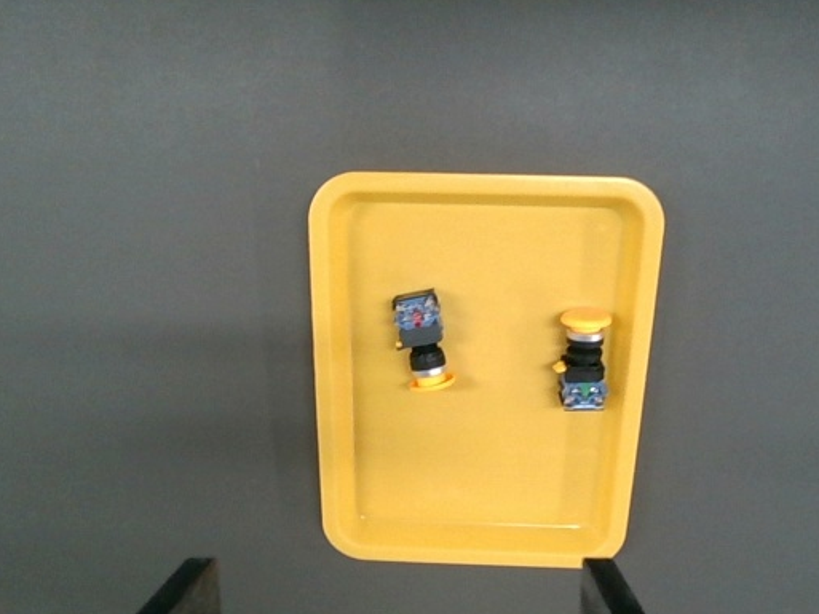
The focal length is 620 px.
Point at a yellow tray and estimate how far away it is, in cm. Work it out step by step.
Location: (476, 471)
Edges: (478, 561), (488, 175)
Apparent size = √((488 - 478)² + (561 - 175)²) = 386 px
Real size ≈ 33.1 cm
Depth = focal length · real size / apparent size = 620 · 33.1 / 386 = 53.2 cm
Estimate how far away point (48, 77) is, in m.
0.47
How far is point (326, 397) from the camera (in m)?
0.51
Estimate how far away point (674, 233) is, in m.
0.48
